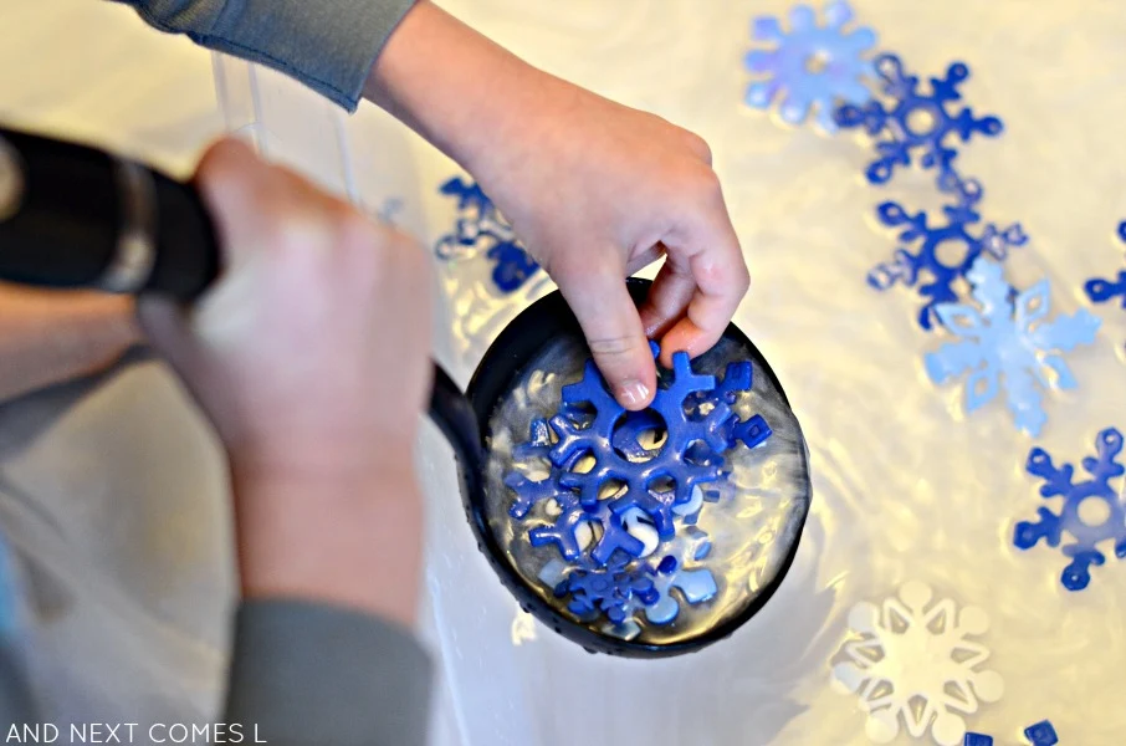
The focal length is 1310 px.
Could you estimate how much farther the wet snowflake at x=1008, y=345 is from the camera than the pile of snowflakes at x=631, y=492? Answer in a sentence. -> In this image, the wet snowflake at x=1008, y=345 is behind the pile of snowflakes at x=631, y=492 by roughly 0.07m.
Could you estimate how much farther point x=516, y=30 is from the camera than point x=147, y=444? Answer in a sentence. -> In this image, point x=516, y=30 is behind point x=147, y=444 by roughly 0.08m.
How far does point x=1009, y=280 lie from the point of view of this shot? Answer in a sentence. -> Point x=1009, y=280 has a depth from the camera of 0.42m.
